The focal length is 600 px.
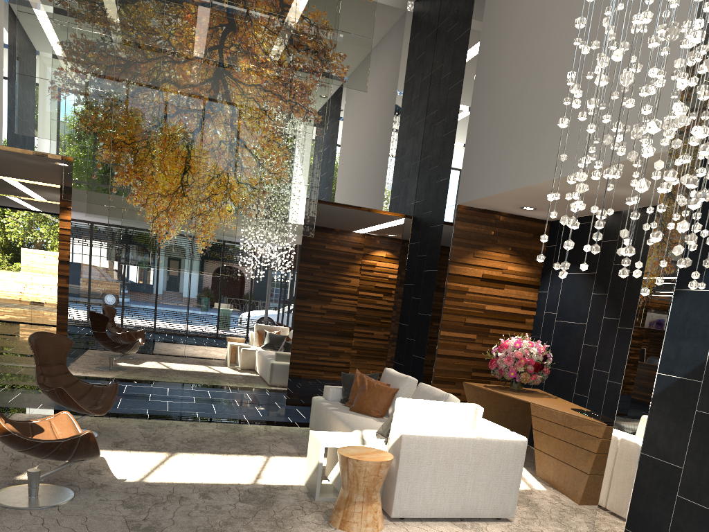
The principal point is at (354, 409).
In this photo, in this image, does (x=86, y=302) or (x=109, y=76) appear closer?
(x=109, y=76)

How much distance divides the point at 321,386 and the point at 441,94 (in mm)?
4927

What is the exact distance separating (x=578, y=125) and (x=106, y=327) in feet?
18.8

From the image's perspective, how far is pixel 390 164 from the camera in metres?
8.10

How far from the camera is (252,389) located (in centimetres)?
817

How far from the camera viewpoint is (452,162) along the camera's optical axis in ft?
23.8

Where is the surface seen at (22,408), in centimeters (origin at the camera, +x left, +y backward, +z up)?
(356, -641, 1)

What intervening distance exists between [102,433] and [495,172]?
4781 mm

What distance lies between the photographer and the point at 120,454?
17.0ft

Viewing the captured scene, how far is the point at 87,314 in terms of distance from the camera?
24.2 feet

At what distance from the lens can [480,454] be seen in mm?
4404

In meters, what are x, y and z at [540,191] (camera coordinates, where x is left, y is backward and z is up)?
(-1.82, -5.84, 2.13)

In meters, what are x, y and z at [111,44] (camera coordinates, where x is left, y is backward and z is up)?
(2.49, -6.10, 3.73)

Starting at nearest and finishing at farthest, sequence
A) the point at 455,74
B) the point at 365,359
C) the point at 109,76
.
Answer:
the point at 109,76 → the point at 455,74 → the point at 365,359

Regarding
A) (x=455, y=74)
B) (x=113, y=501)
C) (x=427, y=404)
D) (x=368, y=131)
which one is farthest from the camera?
(x=368, y=131)

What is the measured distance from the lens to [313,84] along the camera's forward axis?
6742 millimetres

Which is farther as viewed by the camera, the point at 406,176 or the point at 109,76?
the point at 406,176

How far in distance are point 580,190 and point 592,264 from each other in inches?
188

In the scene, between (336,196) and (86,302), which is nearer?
(86,302)

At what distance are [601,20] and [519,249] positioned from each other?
2845mm

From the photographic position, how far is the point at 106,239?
7.28 metres

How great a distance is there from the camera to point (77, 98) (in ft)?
20.1

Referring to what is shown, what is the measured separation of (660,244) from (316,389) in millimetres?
6694
